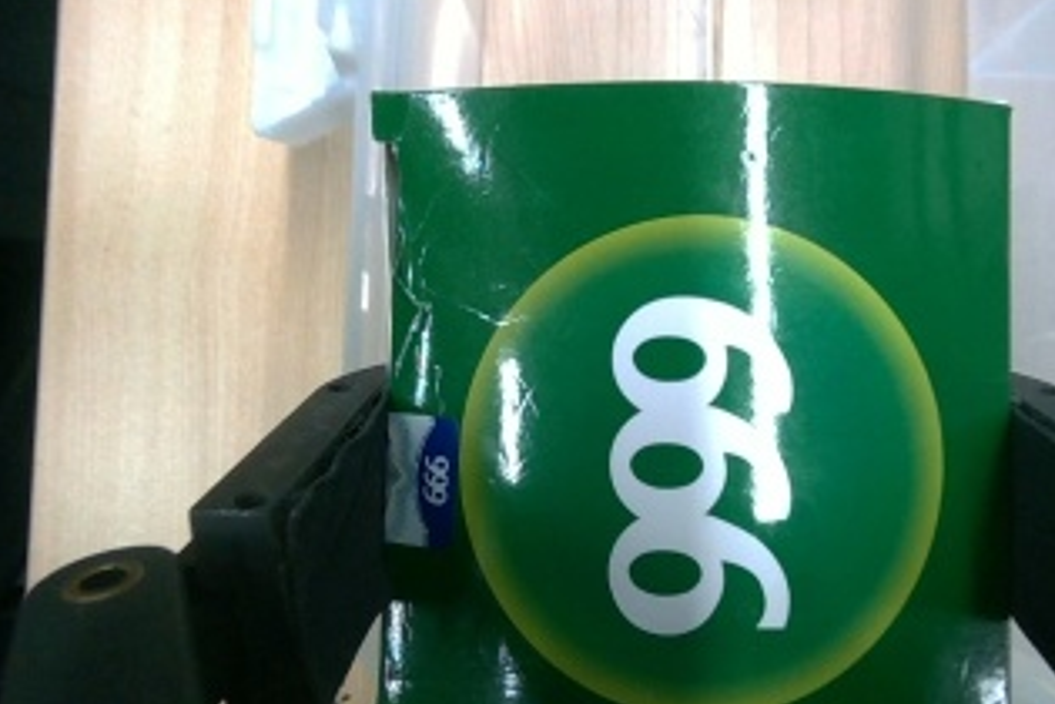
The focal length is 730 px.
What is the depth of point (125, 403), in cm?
22.9
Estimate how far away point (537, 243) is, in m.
0.078
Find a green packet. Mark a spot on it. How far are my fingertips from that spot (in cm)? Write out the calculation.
Where the fingertips would meet: pixel (676, 400), depth ≈ 11.2 cm
Green packet: pixel (701, 400), depth ≈ 7.7 cm
Forward = object depth - fingertip depth = 7.7 - 11.2 = -3.5 cm
Right of the fingertips ≈ 0.0 cm
Down from the fingertips ≈ -0.2 cm
Total distance = sqrt(forward^2 + right^2 + down^2) = sqrt((-3.5)^2 + 0.0^2 + (-0.2)^2) = 3.5 cm
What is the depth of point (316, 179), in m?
0.237
